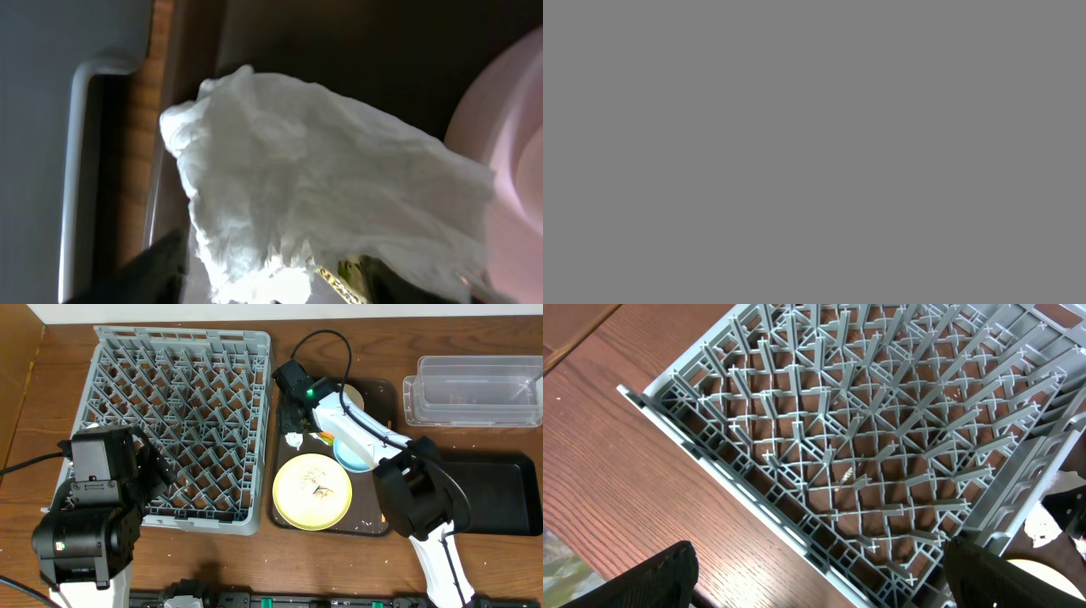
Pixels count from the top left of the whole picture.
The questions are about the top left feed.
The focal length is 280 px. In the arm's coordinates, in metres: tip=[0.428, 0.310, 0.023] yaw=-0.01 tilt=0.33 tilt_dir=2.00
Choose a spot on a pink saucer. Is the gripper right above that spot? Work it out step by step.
Pink saucer: at (509, 160)
Going straight down, the gripper lands at: (268, 251)
Gap right in the image ≈ 0.087 m
Gap up in the image ≈ 0.030 m
Image right, in the arm's axes = (cos(yaw), sin(yaw)) = (cos(-0.01), sin(-0.01)) = (1.000, -0.010)
Image up, in the arm's axes = (-sin(yaw), cos(yaw)) = (0.010, 1.000)
Move = gap right × image right + gap up × image up = 0.087 × (1.000, -0.010) + 0.030 × (0.010, 1.000) = (0.087, 0.029) m
Target = tip + move = (0.428, 0.310) + (0.087, 0.029) = (0.515, 0.339) m
Distance to move = √(0.087² + 0.029²) = 0.092 m
Lined up (within 0.02 m)? 0.092 ≥ 0.02, so no
